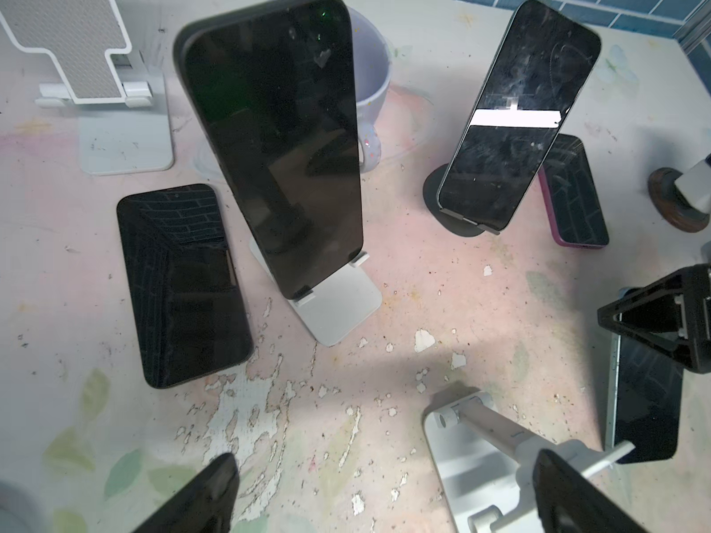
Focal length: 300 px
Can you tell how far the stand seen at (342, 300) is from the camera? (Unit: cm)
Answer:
25.2 cm or so.
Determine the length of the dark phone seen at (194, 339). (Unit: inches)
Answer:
About 5.9 in, I think.
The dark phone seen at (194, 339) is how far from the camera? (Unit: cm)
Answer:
Looks like 22.2 cm.
